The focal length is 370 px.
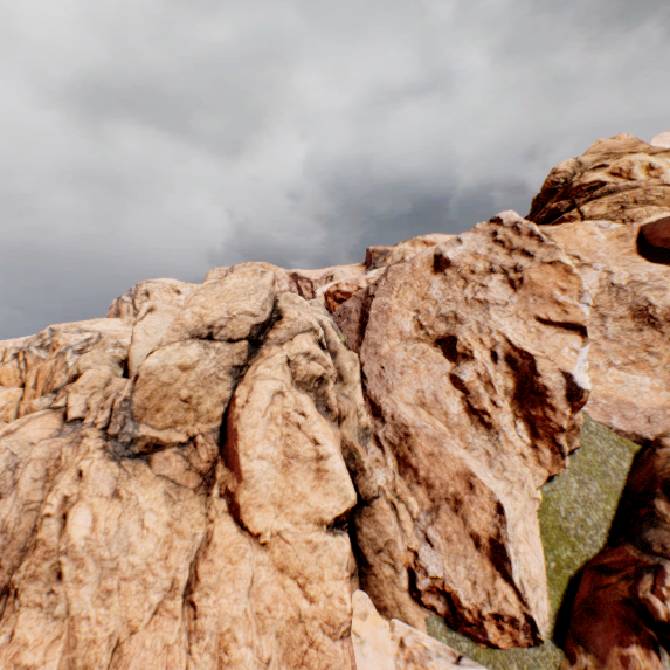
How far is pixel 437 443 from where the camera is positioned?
7.72 metres

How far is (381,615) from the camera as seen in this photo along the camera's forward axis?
6635 mm

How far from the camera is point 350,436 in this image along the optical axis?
8079mm

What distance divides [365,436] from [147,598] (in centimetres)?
478

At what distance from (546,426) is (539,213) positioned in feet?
35.6

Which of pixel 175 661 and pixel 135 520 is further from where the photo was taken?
pixel 135 520

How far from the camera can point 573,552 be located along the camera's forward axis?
261 inches

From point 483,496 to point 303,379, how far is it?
3849 millimetres

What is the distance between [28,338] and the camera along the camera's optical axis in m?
62.7

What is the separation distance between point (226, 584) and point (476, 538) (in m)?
4.17

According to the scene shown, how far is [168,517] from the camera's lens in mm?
6425

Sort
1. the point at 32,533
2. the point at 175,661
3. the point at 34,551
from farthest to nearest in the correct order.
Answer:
1. the point at 32,533
2. the point at 34,551
3. the point at 175,661

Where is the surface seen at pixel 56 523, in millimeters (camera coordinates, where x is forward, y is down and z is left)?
(6319, 3173, 4701)

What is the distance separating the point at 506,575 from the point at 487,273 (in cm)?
618

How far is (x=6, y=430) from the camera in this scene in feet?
25.9

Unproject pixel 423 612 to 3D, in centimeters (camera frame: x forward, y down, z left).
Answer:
(657, 470, -150)

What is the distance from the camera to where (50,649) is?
18.8ft

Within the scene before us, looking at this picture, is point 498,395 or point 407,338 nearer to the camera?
point 498,395

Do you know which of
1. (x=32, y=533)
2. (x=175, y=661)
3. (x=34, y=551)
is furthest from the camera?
(x=32, y=533)

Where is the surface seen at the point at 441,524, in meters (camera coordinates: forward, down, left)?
(7.01, 3.45, -1.93)

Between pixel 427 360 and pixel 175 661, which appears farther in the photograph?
pixel 427 360

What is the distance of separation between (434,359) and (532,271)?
2.92 metres

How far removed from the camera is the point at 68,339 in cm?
5627
